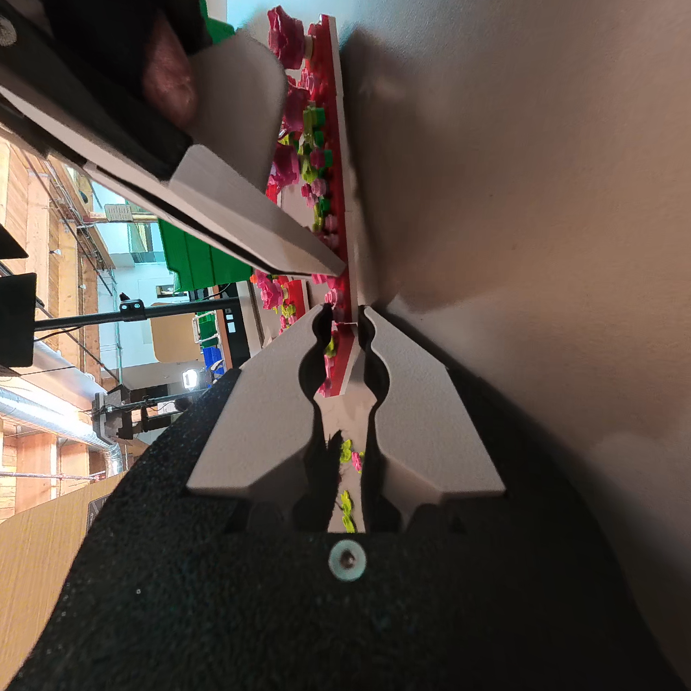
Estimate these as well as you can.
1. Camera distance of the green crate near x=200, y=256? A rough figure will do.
Roughly 393 mm.
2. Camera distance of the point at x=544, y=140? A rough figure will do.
Roughly 68 mm.
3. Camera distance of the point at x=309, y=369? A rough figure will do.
Roughly 99 mm.
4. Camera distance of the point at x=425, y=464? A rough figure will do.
Roughly 69 mm.
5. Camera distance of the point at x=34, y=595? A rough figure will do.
Roughly 361 mm.
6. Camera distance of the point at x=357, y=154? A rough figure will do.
Roughly 139 mm.
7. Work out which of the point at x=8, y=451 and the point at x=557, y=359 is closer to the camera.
Pretty sure it's the point at x=557, y=359.
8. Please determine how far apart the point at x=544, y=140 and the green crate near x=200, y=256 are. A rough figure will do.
Just about 400 mm.
